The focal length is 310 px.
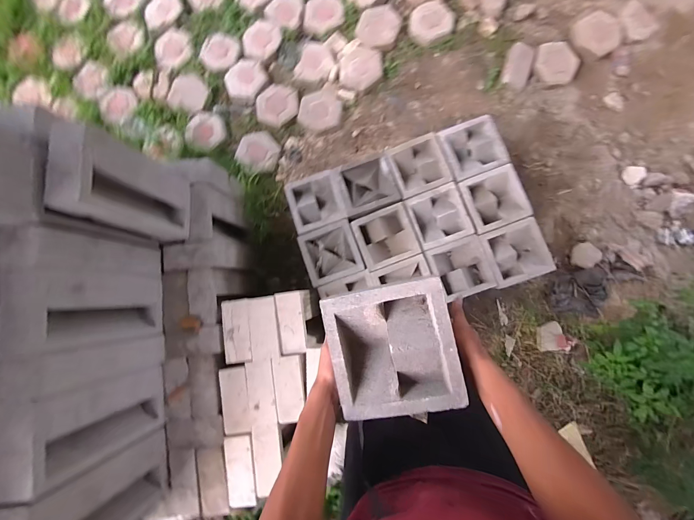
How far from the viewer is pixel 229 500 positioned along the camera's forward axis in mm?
961

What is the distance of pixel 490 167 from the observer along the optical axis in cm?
111.3

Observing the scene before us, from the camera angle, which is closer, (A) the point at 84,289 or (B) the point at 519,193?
(A) the point at 84,289

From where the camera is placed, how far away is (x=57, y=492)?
0.669 metres

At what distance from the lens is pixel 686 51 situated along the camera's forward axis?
5.017ft

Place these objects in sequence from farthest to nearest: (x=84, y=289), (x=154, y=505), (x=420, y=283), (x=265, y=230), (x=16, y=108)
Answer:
1. (x=16, y=108)
2. (x=265, y=230)
3. (x=154, y=505)
4. (x=84, y=289)
5. (x=420, y=283)

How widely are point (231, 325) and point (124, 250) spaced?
398mm

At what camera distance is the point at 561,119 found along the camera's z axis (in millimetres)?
1454

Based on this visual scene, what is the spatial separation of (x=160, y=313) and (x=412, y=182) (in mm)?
1016

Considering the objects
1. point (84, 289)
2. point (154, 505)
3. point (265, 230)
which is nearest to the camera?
point (84, 289)

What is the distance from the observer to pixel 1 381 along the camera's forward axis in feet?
2.143

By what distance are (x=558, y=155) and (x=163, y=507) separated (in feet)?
6.856

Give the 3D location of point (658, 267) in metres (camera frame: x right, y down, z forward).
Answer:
(1.366, 0.035, 1.360)

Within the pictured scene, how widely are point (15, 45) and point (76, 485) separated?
2317 mm

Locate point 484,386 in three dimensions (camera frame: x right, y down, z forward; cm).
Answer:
(20.9, 19.2, 47.1)

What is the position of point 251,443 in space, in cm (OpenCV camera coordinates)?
(-30.2, 58.1, 98.0)

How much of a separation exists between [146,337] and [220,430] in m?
0.376

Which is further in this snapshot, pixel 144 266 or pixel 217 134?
pixel 217 134

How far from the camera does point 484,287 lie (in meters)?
1.100

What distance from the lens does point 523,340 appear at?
1.303m

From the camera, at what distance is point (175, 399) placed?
1.015 m

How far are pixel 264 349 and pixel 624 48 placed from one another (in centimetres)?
206.7

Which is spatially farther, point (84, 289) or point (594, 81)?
point (594, 81)
